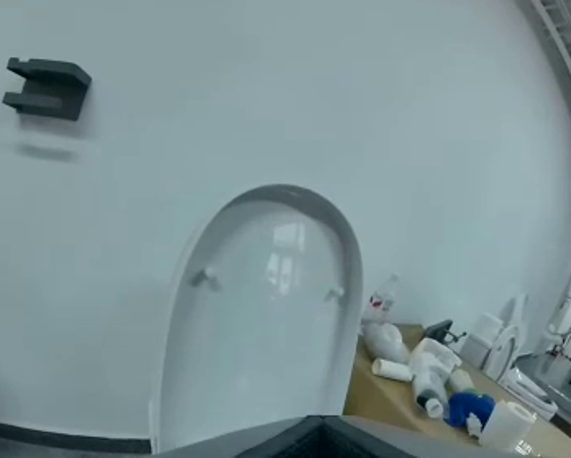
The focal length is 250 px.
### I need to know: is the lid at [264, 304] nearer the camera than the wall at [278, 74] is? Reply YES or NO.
YES

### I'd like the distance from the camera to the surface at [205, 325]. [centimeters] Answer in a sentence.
The range from the camera to the surface at [205, 325] is 35.6 centimeters.

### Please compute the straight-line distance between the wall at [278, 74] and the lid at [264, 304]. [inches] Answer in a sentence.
In the real scene, the wall at [278, 74] and the lid at [264, 304] are separated by 20.7 inches, point to point.

